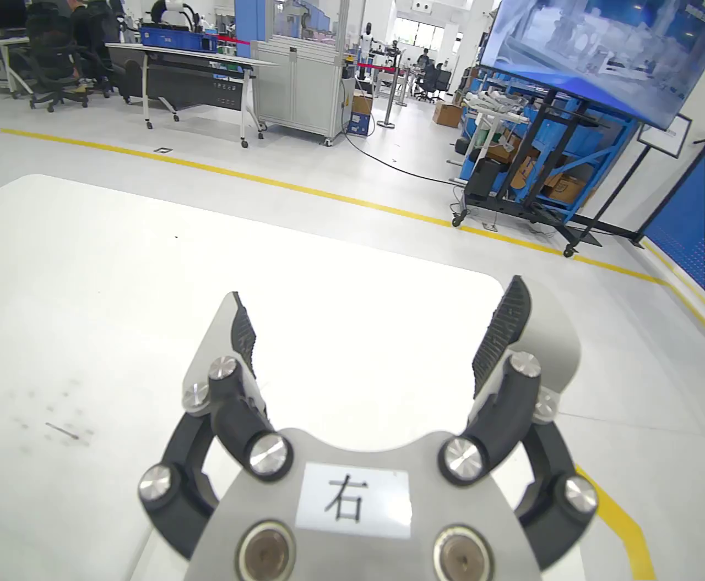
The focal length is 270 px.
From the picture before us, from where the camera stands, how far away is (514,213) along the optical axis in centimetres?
225.2

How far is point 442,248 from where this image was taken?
188.4cm

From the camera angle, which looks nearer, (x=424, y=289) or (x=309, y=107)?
(x=424, y=289)

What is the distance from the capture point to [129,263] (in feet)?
1.260

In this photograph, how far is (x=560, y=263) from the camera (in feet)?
6.325

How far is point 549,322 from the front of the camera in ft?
0.272

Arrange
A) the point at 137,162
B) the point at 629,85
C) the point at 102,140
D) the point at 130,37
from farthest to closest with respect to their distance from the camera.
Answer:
1. the point at 130,37
2. the point at 102,140
3. the point at 137,162
4. the point at 629,85

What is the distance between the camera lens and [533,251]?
2.037 m

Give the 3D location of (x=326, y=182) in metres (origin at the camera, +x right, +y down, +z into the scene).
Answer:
(-0.235, -0.847, 2.365)

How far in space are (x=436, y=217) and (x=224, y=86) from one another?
2292mm

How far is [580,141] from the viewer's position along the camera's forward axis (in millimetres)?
2087

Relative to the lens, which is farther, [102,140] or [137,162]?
[102,140]

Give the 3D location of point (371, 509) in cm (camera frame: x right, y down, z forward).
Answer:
(0.3, 4.4, 4.7)

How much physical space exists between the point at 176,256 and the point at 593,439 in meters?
1.539

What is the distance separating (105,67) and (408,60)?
16.899ft

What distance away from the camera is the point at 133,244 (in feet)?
1.360

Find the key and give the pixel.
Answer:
(61, 431)

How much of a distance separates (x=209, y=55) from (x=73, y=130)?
1.706 m
